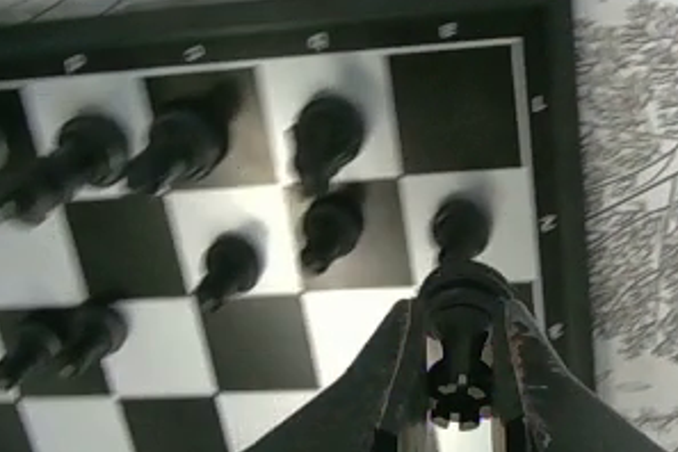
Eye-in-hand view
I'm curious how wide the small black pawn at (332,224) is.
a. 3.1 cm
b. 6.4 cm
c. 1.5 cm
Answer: c
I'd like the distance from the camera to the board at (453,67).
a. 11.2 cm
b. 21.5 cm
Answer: b
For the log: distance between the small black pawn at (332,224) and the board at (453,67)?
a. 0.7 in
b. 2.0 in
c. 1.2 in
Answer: b
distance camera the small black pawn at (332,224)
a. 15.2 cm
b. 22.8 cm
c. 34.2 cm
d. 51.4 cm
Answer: b
